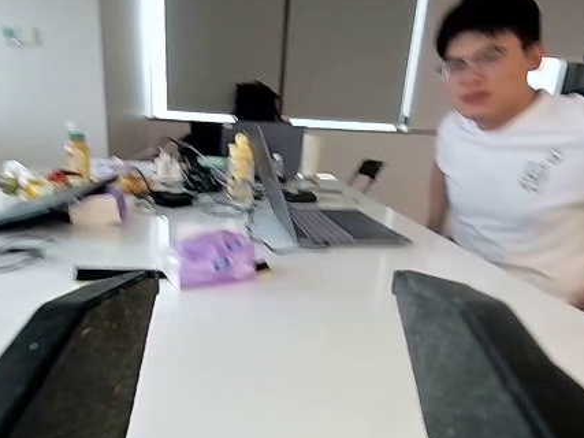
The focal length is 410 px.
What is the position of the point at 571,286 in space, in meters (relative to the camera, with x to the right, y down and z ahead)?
(0.595, 0.146, 0.886)

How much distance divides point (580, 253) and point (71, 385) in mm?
1033

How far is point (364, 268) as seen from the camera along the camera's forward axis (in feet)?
2.280

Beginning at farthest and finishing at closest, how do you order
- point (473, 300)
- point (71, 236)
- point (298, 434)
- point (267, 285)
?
point (71, 236), point (267, 285), point (298, 434), point (473, 300)

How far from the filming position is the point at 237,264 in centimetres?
58.6

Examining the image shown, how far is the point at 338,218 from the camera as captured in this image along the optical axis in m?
1.027

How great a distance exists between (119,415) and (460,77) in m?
0.935

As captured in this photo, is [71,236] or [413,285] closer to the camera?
[413,285]

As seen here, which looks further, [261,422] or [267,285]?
[267,285]

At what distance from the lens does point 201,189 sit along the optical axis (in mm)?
1270

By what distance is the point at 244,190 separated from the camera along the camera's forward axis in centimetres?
122.7

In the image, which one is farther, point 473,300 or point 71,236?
point 71,236

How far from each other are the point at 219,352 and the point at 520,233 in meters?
0.759

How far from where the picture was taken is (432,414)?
0.077 m

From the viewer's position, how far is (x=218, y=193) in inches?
49.85

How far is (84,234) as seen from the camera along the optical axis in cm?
78.7

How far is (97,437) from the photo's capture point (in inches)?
2.69

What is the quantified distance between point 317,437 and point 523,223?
0.770 metres

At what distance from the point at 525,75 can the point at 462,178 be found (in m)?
0.231

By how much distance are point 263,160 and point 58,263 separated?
48.0 cm

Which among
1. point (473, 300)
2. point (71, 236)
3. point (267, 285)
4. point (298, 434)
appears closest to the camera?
point (473, 300)

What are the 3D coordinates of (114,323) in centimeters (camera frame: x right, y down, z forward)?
(-3.4, 2.0, 7.8)

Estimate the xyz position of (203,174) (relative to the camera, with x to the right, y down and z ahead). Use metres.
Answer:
(-0.277, -0.136, 1.305)
